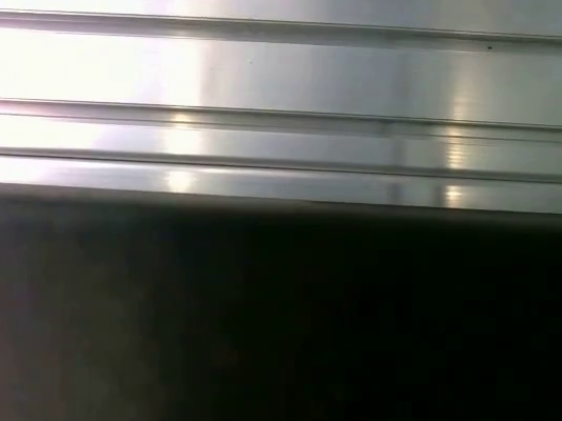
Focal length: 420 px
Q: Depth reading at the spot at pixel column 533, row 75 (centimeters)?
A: ~16.9 centimeters
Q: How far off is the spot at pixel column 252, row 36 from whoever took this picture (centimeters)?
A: ~17.8 centimeters
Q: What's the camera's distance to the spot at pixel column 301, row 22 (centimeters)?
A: ~17.8 centimeters
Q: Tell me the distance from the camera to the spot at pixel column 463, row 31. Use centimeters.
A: ~17.1 centimeters
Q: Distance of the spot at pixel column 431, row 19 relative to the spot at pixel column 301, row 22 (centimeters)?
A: ~5.5 centimeters
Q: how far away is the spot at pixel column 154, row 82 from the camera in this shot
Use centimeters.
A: ~18.2 centimeters
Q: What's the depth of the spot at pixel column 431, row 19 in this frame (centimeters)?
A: ~17.2 centimeters
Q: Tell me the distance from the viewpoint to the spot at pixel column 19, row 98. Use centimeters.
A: ~18.5 centimeters
